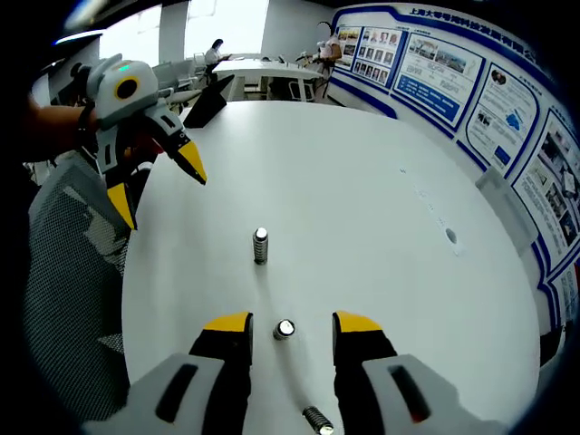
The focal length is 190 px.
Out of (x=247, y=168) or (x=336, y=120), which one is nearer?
(x=247, y=168)

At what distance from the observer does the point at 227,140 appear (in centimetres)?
39.1

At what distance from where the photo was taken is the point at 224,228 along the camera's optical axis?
24.8 centimetres

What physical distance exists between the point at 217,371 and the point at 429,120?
2.562 metres

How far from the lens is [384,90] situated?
2.063m

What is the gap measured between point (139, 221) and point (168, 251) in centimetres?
8.8

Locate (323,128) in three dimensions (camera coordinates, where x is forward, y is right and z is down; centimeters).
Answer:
(50.4, 9.0, -27.8)

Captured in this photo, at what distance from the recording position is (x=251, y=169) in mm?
335

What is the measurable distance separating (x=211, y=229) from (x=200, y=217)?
3.0cm

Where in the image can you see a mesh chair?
[72, 298]

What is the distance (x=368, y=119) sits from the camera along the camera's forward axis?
26.57 inches

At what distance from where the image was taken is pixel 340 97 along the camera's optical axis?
307.7cm

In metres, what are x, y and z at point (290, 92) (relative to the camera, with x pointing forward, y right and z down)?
(1.948, -0.032, -1.601)

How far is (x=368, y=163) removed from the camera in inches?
16.45

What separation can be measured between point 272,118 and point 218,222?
0.400m

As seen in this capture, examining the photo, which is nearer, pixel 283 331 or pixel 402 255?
pixel 283 331

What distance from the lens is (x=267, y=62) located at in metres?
2.025

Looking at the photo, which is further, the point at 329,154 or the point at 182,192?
the point at 329,154
